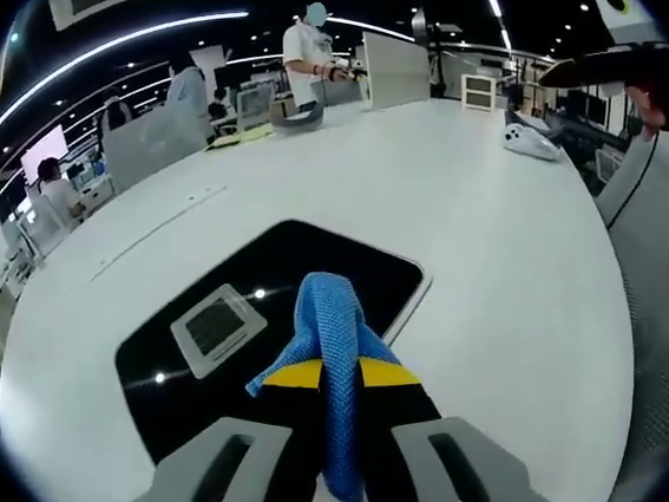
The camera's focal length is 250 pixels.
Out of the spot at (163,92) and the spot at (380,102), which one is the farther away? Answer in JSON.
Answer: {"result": "spot at (163,92)"}
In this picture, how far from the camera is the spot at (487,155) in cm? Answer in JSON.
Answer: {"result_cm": 38.4}
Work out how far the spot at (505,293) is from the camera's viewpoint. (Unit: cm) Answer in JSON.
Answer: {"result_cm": 15.2}
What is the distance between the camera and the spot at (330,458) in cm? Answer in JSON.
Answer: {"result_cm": 6.8}
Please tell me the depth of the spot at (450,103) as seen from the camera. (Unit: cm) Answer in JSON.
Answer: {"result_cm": 113.9}
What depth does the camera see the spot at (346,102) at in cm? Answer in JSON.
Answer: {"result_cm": 142.7}
